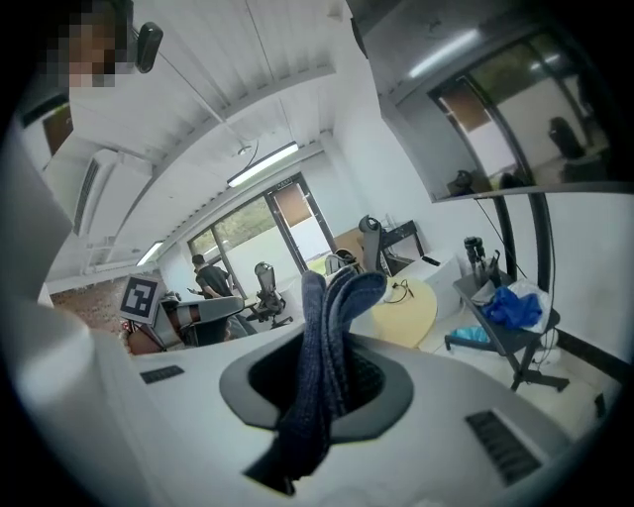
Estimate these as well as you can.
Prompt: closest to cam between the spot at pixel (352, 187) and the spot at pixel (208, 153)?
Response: spot at pixel (208, 153)

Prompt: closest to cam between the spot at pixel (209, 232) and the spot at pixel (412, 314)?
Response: spot at pixel (412, 314)

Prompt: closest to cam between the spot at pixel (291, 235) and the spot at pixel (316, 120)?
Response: spot at pixel (316, 120)

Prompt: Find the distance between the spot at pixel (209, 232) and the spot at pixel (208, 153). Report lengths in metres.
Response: 2.23

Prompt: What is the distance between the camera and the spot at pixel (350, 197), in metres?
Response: 2.52

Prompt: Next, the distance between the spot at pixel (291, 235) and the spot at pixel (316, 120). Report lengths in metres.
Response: 2.24

